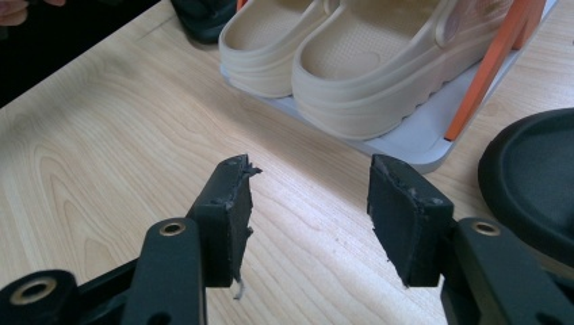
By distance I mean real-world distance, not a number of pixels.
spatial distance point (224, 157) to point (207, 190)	181mm
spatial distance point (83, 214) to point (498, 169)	321mm
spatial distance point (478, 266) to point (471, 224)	14mm
